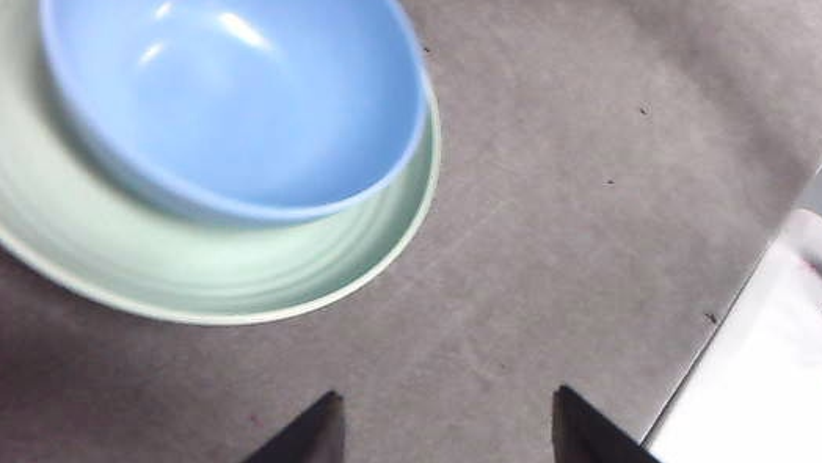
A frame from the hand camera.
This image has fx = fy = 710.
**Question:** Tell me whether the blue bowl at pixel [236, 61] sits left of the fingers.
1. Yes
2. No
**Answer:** 1.

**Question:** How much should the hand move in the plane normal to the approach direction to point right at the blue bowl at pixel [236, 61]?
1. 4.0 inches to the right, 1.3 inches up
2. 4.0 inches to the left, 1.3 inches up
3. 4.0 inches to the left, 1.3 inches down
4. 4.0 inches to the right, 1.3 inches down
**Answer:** 2.

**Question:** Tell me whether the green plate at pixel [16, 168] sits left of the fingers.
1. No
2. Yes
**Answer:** 2.

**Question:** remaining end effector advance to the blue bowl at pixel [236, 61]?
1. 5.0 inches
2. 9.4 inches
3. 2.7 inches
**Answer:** 2.

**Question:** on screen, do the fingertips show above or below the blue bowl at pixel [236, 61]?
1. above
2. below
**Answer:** 2.

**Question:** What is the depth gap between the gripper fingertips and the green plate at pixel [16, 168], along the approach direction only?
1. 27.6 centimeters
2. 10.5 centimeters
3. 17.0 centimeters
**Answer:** 3.

